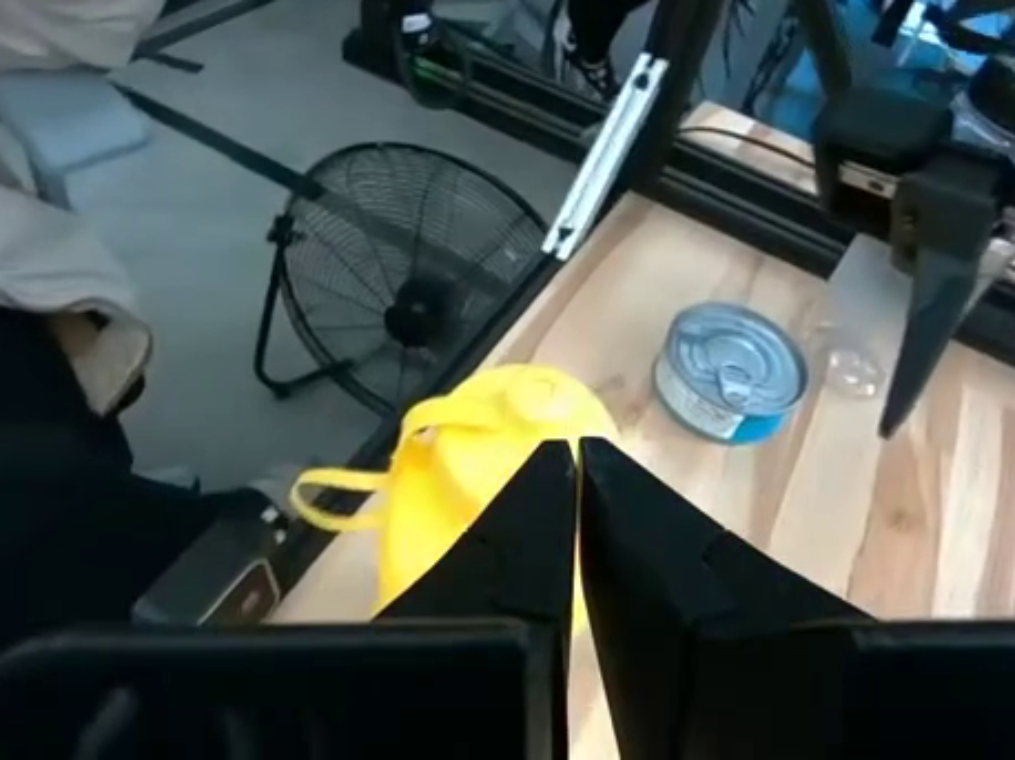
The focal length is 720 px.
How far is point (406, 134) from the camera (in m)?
2.040
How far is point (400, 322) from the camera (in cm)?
117.5
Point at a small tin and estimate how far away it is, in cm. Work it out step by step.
Pixel: (732, 371)
Endpoints: (667, 343), (794, 407)
Apparent size = √((794 - 667)² + (407 - 343)²) = 142 px
Real size ≈ 7.9 cm
Distance from the camera = focal length × real size / apparent size = 720 × 7.9 / 142 = 40.1 cm
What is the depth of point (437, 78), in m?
0.616
